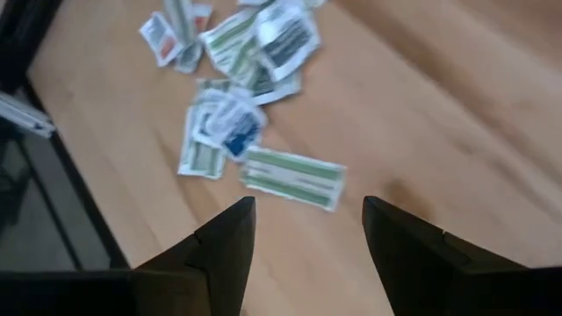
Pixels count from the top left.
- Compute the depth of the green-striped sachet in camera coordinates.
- Approx. 22.2 centimeters
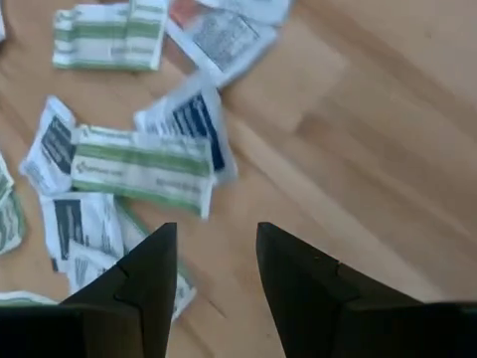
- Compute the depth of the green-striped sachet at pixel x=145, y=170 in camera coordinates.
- Approx. 16.1 centimeters
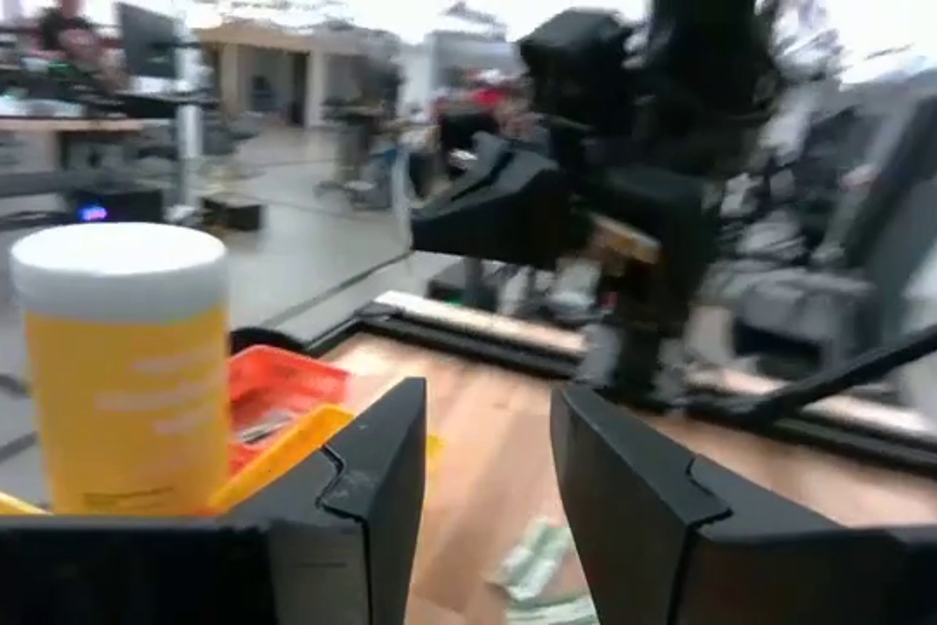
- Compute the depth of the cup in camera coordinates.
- Approx. 29.5 centimeters
